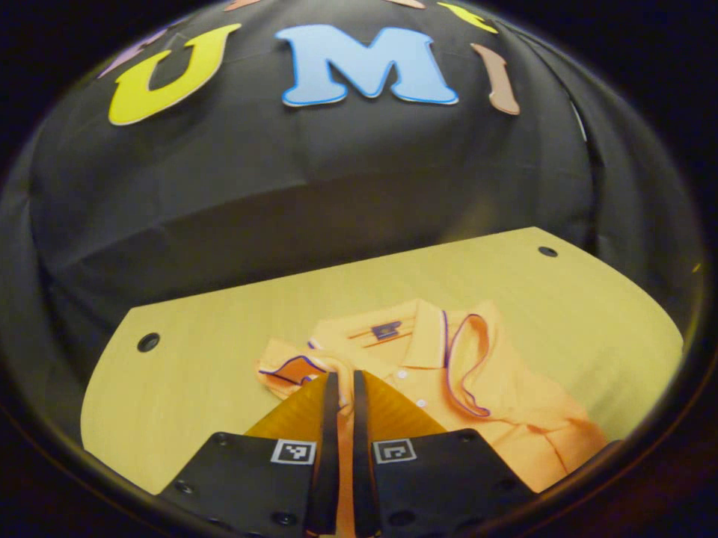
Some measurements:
Q: How much greater is the camera distance to pixel <535, 290> than to the yellow tabletop seen at <202, 373>?
A: By about 10.4 cm.
Q: In terms of depth, which comes first from the camera: the orange shirt seen at <463, 373> or pixel <323, 222>?
A: That would be the orange shirt seen at <463, 373>.
Q: is pixel <345, 324> behind pixel <329, 109> depth-wise
A: No
Q: camera to pixel <179, 387> longer than camera to pixel <286, 252>?
A: No
Q: Camera-to-pixel <407, 356> range?
A: Estimated at 26.0 cm.
Q: Estimate the real-world distance between pixel <407, 356> and the yellow tabletop seen at <202, 373>.
A: Best guess: 28.0 cm.
Q: In three-dimensional space, how far apart are the orange shirt seen at <463, 373> and pixel <286, 252>?
A: 42.1 cm or so.
